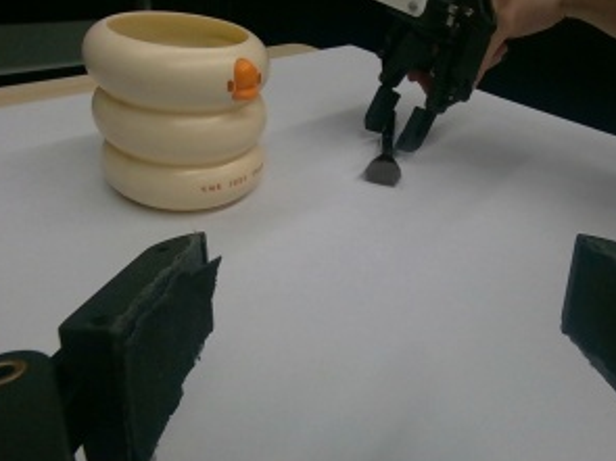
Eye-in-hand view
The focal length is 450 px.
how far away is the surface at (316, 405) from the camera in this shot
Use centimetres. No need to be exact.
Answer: 19 centimetres.
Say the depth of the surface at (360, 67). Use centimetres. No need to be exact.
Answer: 59 centimetres.
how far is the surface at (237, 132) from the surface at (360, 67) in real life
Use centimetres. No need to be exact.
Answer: 38 centimetres.
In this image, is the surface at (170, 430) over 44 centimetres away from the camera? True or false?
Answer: False.
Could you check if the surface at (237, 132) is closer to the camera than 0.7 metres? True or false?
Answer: True.
